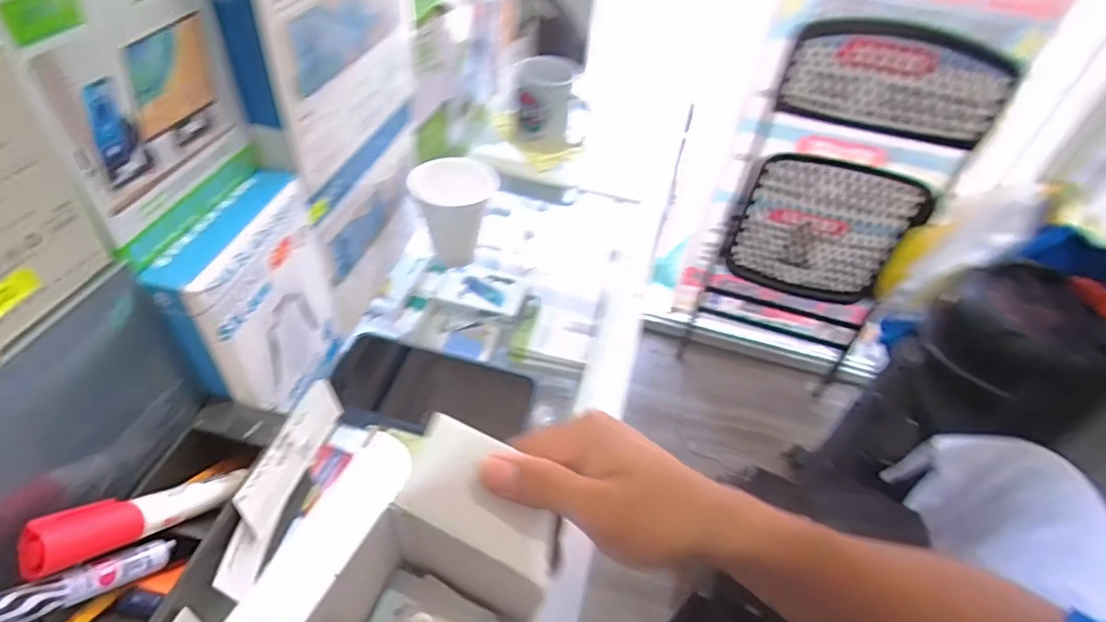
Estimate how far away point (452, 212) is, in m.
0.531
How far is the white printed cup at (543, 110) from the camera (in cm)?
74.1
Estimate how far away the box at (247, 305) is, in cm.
37.5
